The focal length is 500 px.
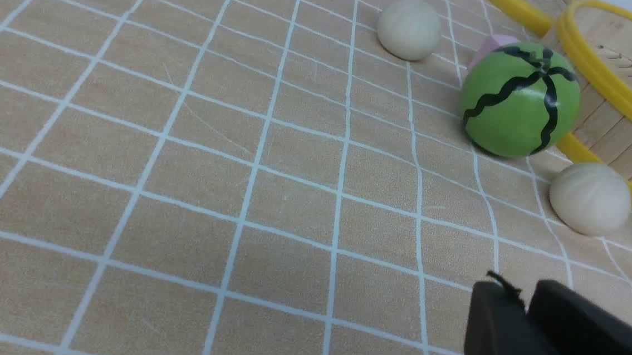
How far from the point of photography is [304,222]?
26.5 centimetres

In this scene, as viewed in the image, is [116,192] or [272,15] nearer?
[116,192]

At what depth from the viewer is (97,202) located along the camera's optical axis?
230 mm

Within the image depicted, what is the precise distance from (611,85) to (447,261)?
0.660 ft

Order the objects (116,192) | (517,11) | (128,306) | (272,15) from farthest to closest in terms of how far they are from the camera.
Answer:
(517,11) → (272,15) → (116,192) → (128,306)

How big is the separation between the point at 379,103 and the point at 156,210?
0.184 m

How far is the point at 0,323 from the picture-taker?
185mm

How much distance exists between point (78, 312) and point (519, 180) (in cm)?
29.3

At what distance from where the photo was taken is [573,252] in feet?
1.080

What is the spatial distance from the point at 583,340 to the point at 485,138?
274 mm

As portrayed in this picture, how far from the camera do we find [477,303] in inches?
4.26

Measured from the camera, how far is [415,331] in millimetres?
245

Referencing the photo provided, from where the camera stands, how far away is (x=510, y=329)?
9.3cm

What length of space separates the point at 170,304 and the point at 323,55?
0.226m

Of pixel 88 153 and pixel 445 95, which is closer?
pixel 88 153

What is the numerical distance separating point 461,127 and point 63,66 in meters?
0.266

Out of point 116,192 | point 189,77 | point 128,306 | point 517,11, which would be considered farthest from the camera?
point 517,11

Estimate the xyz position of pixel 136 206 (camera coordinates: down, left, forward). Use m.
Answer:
(0.014, 0.084, 0.236)

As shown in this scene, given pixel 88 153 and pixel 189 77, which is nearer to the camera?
pixel 88 153

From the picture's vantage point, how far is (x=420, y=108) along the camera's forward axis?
37.5 centimetres

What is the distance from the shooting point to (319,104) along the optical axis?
1.095 ft

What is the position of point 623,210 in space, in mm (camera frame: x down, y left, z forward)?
(22, -203, 330)

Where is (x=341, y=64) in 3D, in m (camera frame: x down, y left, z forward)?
(-0.084, -0.019, 0.374)
